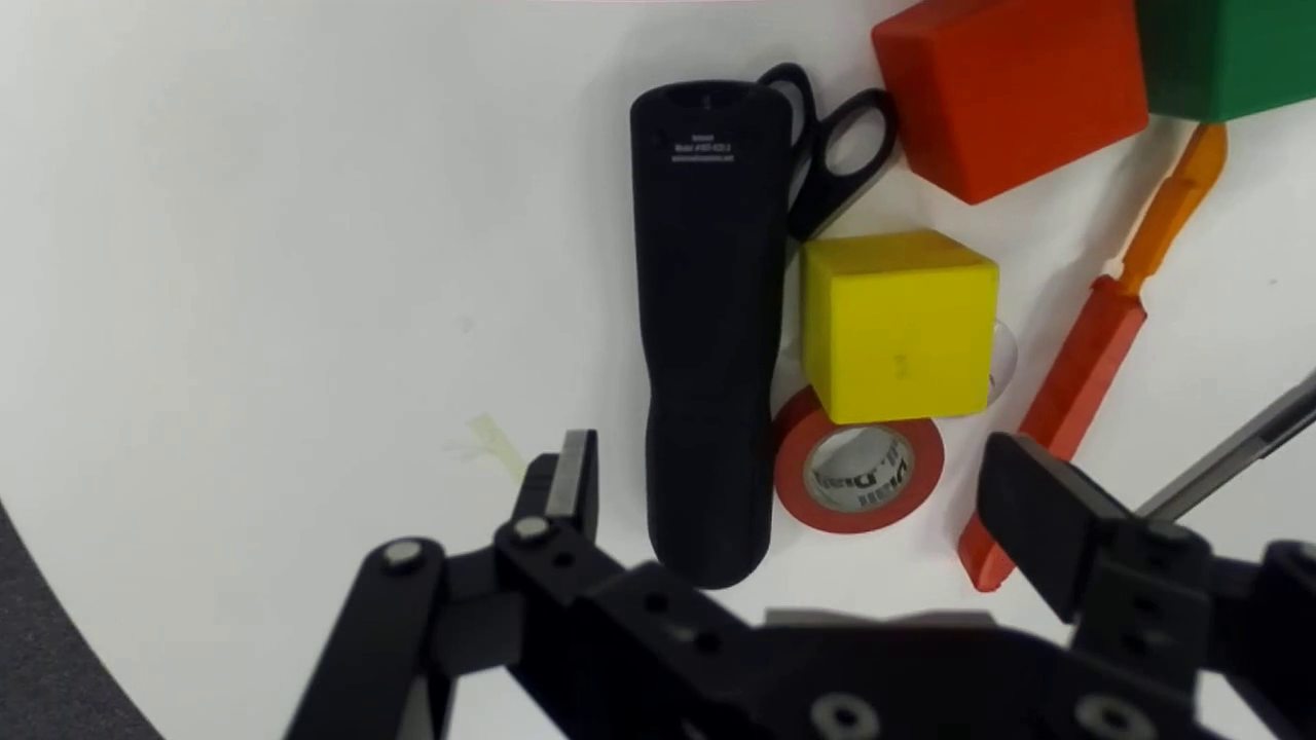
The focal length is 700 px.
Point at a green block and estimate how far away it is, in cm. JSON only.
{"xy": [1229, 51], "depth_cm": 18.0}
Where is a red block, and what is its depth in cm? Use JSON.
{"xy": [1013, 94], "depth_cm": 18.5}
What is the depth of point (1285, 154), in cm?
24.1
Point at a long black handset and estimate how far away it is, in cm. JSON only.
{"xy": [709, 329], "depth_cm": 23.8}
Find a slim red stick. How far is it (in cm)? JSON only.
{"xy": [1074, 379], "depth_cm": 26.2}
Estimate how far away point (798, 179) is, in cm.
24.1
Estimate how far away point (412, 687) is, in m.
0.081
